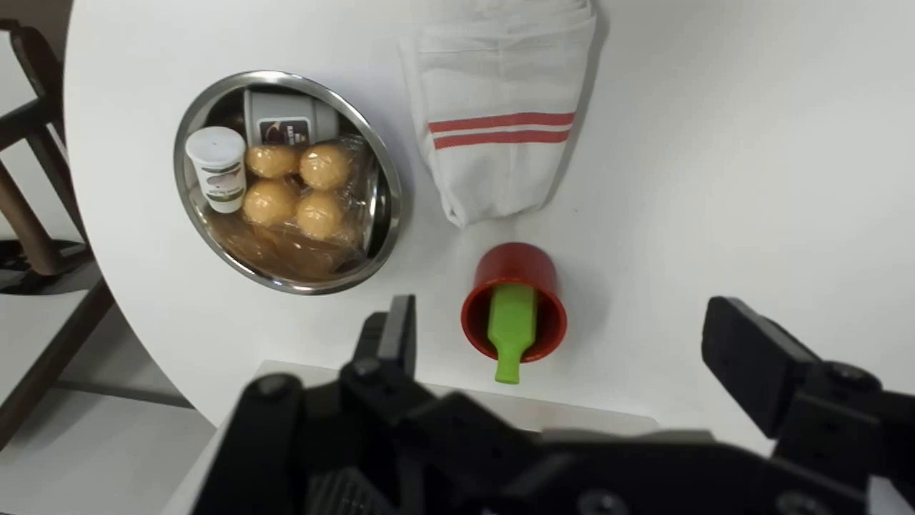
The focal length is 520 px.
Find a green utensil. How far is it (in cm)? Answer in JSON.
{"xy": [512, 305], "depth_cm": 45.5}
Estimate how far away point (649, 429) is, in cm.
57.6
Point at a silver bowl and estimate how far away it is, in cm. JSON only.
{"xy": [382, 224], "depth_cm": 46.1}
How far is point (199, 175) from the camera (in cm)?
43.0
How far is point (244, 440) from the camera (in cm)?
9.2
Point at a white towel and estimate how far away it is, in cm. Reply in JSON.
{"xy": [497, 63], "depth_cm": 40.4}
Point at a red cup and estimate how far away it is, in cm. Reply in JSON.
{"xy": [516, 262], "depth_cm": 45.9}
